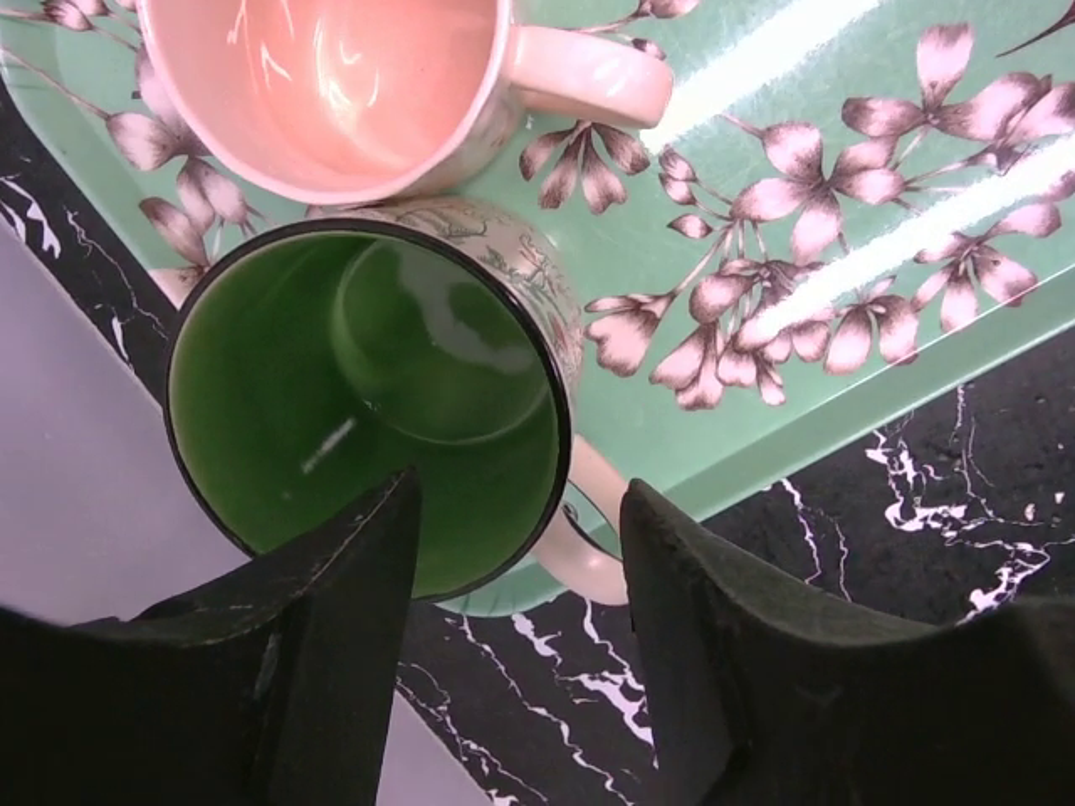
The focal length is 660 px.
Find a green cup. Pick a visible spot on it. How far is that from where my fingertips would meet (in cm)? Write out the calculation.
Where the fingertips would meet: pixel (517, 491), depth ≈ 14.9 cm
Green cup: pixel (363, 345), depth ≈ 25.4 cm
Ahead = object depth - fingertip depth = 25.4 - 14.9 = 10.5 cm
Right of the fingertips ≈ -6.0 cm
Down from the fingertips ≈ -4.3 cm
Distance = √(ahead² + right² + down²) = √(10.5² + (-6.0)² + (-4.3)²) = 12.8 cm
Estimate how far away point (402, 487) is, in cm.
13.4
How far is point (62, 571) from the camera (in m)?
0.249
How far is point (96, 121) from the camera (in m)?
0.249
